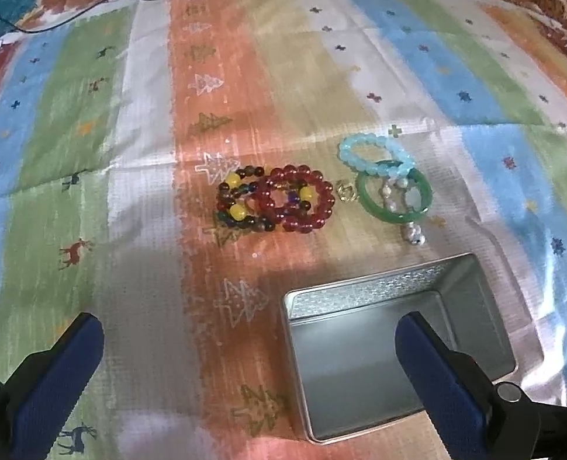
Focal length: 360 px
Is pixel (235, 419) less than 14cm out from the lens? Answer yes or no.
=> No
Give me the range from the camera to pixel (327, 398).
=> It's about 23.5cm away.
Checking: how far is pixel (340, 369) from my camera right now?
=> Around 24.6cm.
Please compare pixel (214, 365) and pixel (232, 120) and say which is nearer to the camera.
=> Looks like pixel (214, 365).
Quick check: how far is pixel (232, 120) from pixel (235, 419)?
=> 28.9cm
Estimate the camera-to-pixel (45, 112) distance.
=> Approximately 36.7cm.
